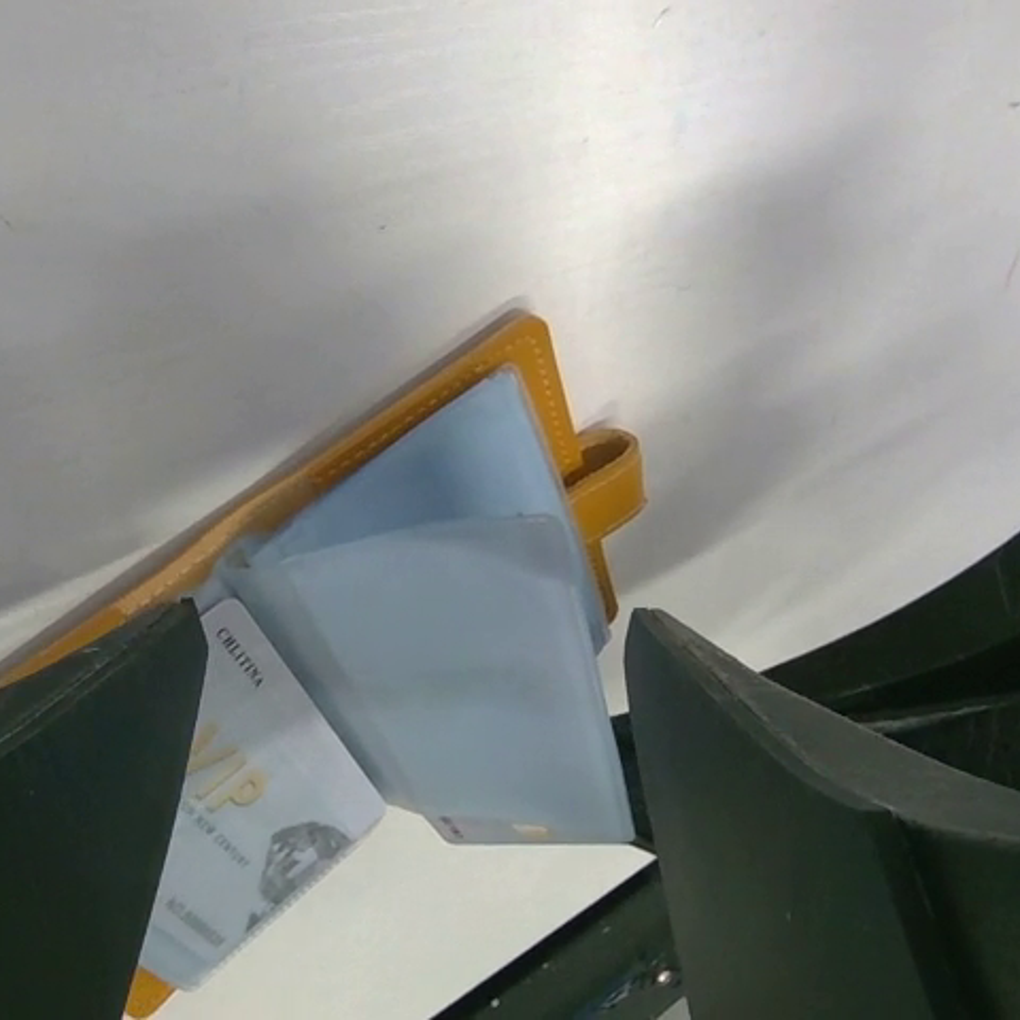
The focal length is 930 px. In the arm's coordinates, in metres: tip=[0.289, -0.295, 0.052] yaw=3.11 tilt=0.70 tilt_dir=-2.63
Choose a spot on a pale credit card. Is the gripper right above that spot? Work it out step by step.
Pale credit card: at (279, 806)
Going straight down, the gripper lands at: (306, 521)
Error right in the image ≈ -0.014 m
Error up in the image ≈ -0.070 m
Image right, in the arm's axes = (cos(yaw), sin(yaw)) = (cos(3.11), sin(3.11)) = (-1.000, 0.032)
Image up, in the arm's axes = (-sin(yaw), cos(yaw)) = (-0.032, -1.000)
Move = error right × image right + error up × image up = -0.014 × (-1.000, 0.032) + (-0.070) × (-0.032, -1.000) = (0.016, 0.070) m
Target = tip + move = (0.289, -0.295) + (0.016, 0.070) = (0.305, -0.225) m
Distance to move = √(0.016² + 0.070²) = 0.072 m
Lined up (within 0.02 m)? 0.072 ≥ 0.02, so no
